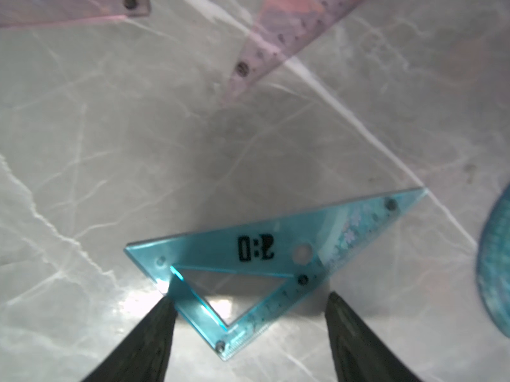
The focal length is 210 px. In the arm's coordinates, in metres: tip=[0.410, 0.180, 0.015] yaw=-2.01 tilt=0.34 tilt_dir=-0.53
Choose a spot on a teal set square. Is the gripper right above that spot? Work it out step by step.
Teal set square: at (261, 255)
Where the gripper would land: (246, 305)
Offset right in the image ≈ 0.007 m
Offset up in the image ≈ 0.023 m
Image right, in the arm's axes = (cos(yaw), sin(yaw)) = (cos(-2.01), sin(-2.01)) = (-0.425, -0.905)
Image up, in the arm's axes = (-sin(yaw), cos(yaw)) = (0.905, -0.425)
Move = offset right × image right + offset up × image up = 0.007 × (-0.425, -0.905) + 0.023 × (0.905, -0.425) = (0.018, -0.016) m
New position = tip + move = (0.410, 0.180) + (0.018, -0.016) = (0.428, 0.164) m
Distance to move = √(0.018² + (-0.016)²) = 0.024 m
Lined up (within 0.02 m)? 0.024 ≥ 0.02, so no
